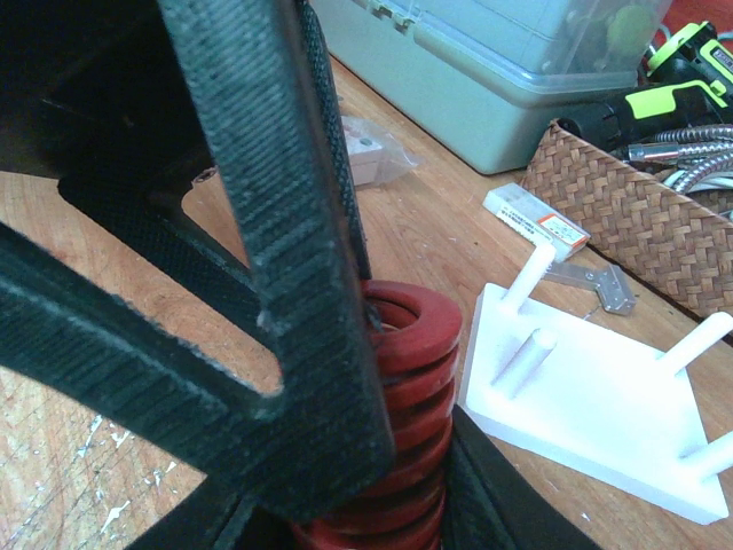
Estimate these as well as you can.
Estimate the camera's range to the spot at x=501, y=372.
0.265 meters
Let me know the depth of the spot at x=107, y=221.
0.099 meters
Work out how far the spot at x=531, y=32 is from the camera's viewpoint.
0.402 meters
